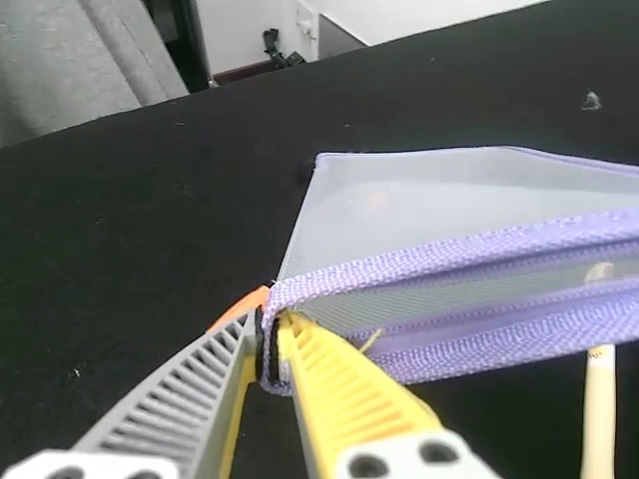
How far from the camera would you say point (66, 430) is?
0.678 ft

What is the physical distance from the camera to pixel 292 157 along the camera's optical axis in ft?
1.071

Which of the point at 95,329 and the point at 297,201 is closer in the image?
the point at 95,329

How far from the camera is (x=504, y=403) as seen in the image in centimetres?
20.6

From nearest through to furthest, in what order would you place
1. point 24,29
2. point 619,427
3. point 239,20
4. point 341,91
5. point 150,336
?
1. point 619,427
2. point 150,336
3. point 341,91
4. point 24,29
5. point 239,20

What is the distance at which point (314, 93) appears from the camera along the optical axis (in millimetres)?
378

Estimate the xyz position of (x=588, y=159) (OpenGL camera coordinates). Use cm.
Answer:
(18.4, 4.9, -29.8)

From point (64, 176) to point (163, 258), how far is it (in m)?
0.117

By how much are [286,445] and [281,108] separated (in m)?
0.257

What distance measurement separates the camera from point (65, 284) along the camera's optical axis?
26.2cm

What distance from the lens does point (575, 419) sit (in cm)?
20.1

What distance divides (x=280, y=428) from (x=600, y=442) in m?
0.138

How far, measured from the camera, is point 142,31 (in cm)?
56.1

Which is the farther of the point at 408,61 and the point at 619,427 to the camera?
the point at 408,61

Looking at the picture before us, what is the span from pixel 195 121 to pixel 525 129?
9.87 inches

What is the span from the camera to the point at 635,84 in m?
0.365

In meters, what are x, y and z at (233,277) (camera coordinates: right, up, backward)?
(-0.042, -0.025, -0.259)

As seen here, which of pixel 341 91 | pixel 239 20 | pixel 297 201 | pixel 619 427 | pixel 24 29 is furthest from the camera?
pixel 239 20

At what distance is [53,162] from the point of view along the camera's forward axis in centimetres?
33.6

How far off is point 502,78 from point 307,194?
0.210 metres

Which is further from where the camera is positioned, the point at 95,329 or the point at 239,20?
the point at 239,20

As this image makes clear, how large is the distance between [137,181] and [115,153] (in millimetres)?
39

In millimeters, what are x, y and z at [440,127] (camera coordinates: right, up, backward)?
(100, 80, -341)
